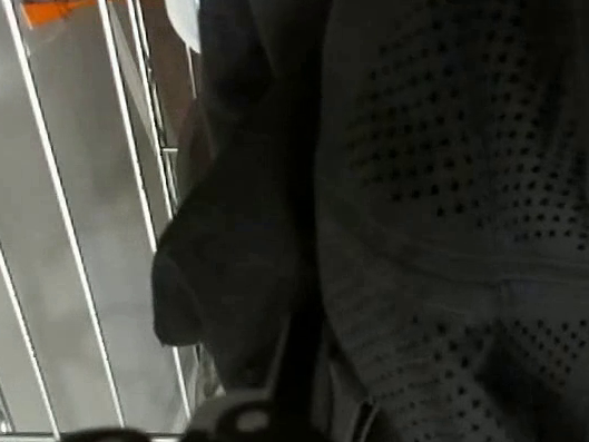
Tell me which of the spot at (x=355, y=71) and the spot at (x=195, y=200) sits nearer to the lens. The spot at (x=355, y=71)
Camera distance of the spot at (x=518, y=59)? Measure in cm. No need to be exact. 16 centimetres
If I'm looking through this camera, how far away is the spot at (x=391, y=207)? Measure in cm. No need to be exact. 18 centimetres
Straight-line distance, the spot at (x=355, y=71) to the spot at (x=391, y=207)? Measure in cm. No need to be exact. 3 centimetres
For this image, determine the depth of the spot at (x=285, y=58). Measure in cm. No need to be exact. 22 centimetres
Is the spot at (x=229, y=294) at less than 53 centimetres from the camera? Yep
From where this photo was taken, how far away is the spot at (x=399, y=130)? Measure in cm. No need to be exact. 17 centimetres
